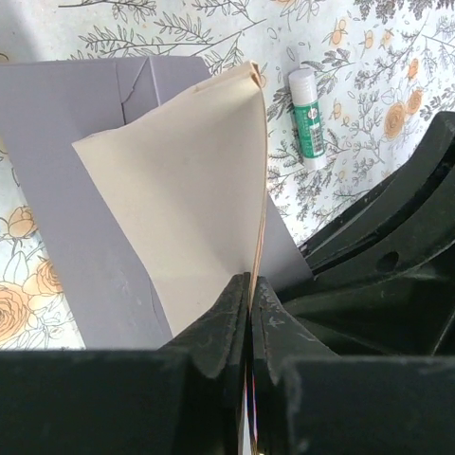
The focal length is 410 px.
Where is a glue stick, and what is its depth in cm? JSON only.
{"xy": [301, 76], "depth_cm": 30.9}
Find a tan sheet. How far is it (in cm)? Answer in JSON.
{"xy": [176, 166], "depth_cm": 13.1}
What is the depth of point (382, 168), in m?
0.463
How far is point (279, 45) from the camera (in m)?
0.299
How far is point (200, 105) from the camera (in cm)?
11.8
